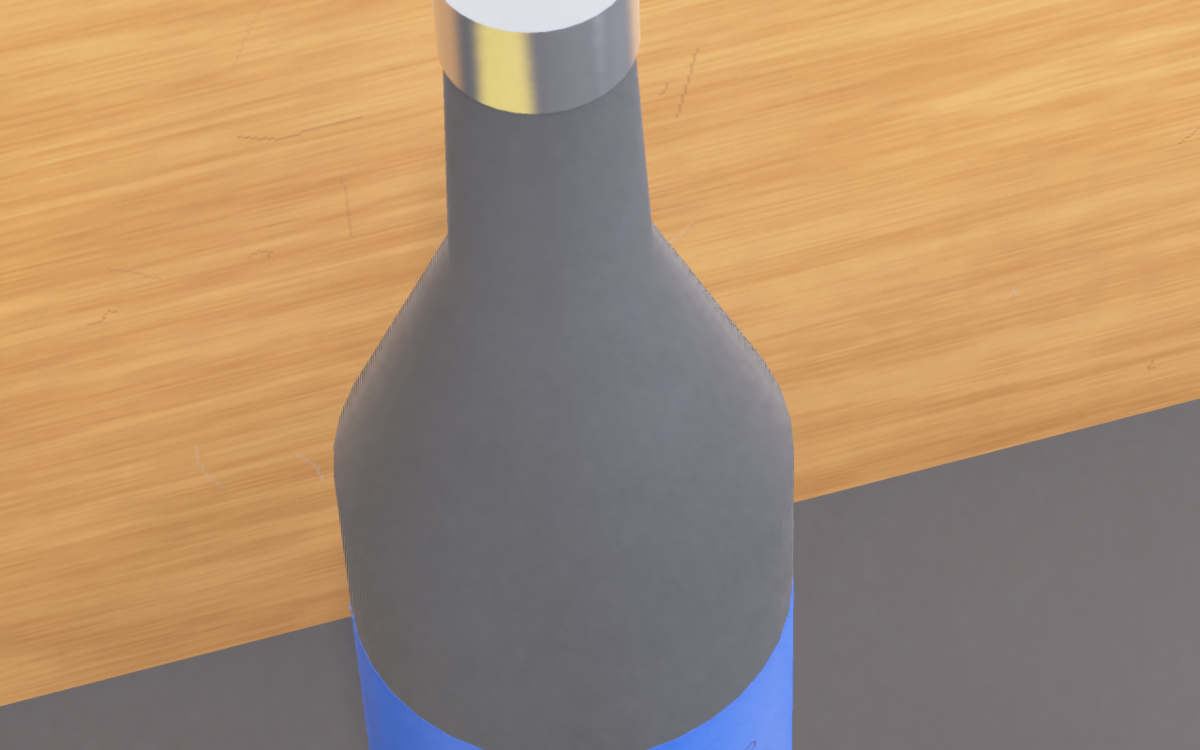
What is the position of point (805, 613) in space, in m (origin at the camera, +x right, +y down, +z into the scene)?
(0.044, 0.051, 0.894)

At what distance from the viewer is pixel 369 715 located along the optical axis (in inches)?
28.61

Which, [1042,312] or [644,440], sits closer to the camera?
[644,440]

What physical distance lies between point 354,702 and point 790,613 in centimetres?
19.1

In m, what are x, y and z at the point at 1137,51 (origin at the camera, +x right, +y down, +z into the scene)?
(0.107, -0.064, 0.831)

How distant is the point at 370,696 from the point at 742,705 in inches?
2.56

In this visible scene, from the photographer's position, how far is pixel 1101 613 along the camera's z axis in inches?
35.12

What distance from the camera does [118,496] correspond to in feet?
2.769

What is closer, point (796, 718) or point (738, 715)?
point (738, 715)

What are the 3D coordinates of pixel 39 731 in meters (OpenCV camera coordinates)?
(-0.118, 0.075, 0.881)

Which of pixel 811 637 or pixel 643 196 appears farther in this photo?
pixel 811 637

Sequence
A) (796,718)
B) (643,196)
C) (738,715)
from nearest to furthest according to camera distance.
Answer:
(643,196) < (738,715) < (796,718)

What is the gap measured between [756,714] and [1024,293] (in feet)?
0.641

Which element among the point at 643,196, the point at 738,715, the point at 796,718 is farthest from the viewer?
the point at 796,718

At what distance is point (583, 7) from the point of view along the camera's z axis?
1.944 ft

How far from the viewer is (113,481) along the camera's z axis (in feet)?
2.755

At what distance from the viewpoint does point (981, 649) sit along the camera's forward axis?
88.7 cm

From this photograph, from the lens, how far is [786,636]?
0.713 meters

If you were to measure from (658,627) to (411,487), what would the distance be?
0.046 meters

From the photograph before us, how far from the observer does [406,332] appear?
66.2cm

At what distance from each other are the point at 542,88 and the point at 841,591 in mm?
317

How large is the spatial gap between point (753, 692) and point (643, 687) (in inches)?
1.23

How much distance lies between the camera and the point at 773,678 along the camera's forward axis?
712 mm
